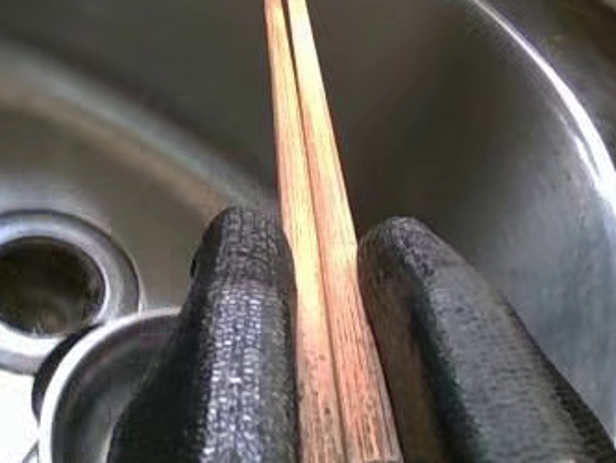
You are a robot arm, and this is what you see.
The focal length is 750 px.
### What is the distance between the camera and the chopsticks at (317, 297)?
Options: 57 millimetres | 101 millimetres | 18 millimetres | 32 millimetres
101 millimetres

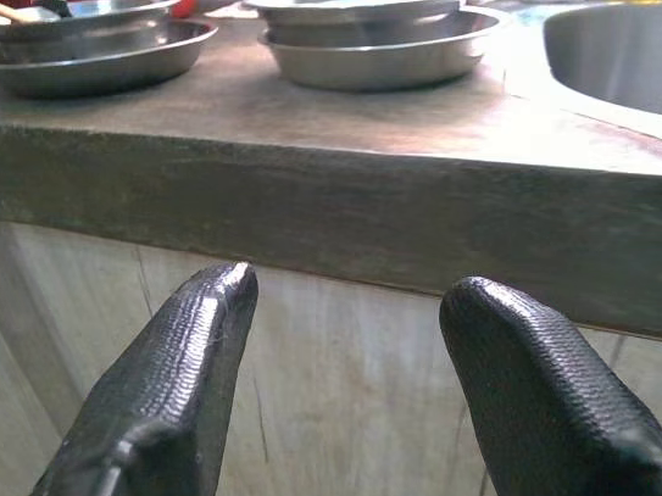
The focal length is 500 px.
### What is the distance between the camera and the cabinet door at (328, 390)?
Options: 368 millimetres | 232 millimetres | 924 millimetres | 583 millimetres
368 millimetres

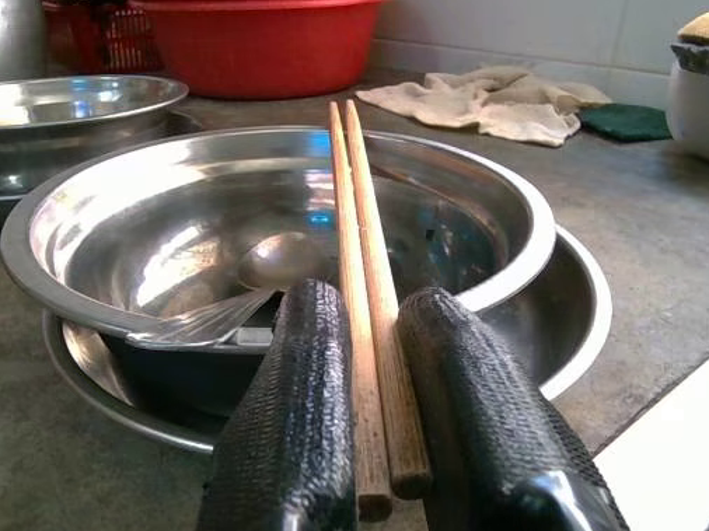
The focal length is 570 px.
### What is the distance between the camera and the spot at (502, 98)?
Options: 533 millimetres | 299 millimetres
533 millimetres

